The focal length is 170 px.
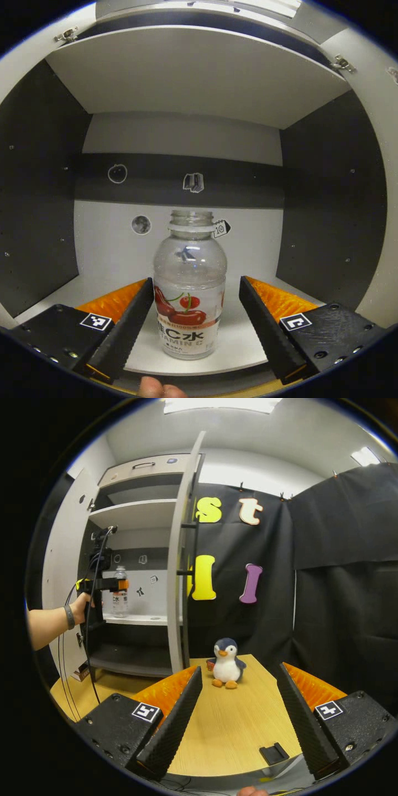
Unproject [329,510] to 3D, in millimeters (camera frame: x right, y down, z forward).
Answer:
(764, -676, 653)

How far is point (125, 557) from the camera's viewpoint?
0.747m

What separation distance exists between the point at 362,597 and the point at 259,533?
80.9cm

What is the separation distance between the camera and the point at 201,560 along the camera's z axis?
0.985m

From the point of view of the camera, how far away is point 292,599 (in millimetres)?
1056

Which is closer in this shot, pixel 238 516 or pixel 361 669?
pixel 361 669

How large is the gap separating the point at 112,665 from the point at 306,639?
1.144 metres

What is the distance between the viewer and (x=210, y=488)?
3.185ft

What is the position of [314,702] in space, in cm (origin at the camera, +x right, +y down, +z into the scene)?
(6.7, 7.4, 6.4)

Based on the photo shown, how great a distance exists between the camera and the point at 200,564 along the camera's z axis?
98.6cm

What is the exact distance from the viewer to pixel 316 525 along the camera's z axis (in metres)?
0.784

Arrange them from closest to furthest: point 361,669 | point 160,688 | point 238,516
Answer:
point 160,688 < point 361,669 < point 238,516

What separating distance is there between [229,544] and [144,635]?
0.791 meters

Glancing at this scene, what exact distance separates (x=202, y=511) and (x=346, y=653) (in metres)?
1.344

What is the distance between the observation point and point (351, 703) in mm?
40

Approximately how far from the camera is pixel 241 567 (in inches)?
40.14

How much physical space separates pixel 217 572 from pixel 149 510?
0.618m

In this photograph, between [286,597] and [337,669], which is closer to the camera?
[337,669]

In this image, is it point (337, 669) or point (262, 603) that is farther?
point (262, 603)

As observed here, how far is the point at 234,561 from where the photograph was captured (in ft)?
3.320

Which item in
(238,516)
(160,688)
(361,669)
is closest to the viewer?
(160,688)

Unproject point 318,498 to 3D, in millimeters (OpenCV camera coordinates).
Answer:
(747, -828, 708)

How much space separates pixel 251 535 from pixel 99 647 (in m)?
1.199
